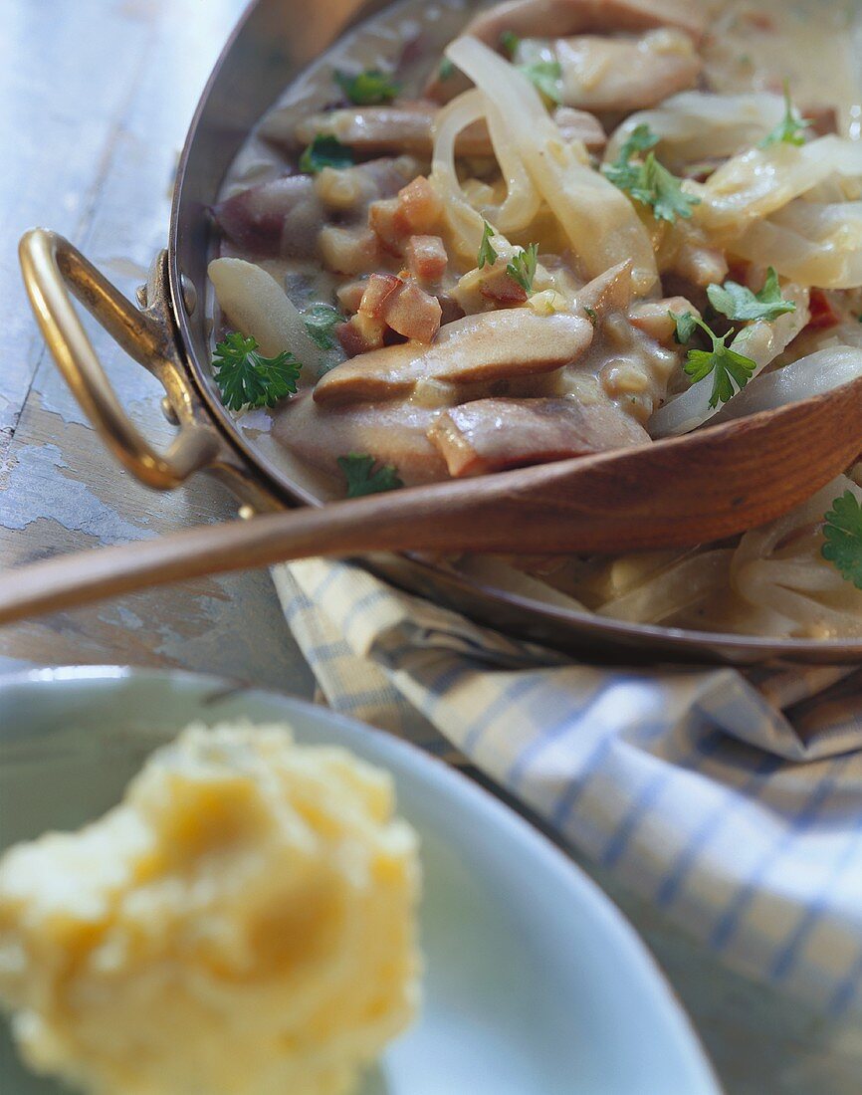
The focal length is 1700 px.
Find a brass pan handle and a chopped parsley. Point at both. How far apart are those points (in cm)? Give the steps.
Brass pan handle: pixel (87, 368), depth ≈ 38.0 cm
Chopped parsley: pixel (650, 177), depth ≈ 47.0 cm
Difference in the image plane ≈ 15.0 cm
Depth difference = 47.0 − 38.0 = 9.0 cm
Straight-line distance = √(difference in the image plane² + depth difference²) = √(15.0² + 9.0²) = 17.5 cm
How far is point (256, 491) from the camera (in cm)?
40.0
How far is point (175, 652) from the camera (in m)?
0.418
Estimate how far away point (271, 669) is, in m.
0.421
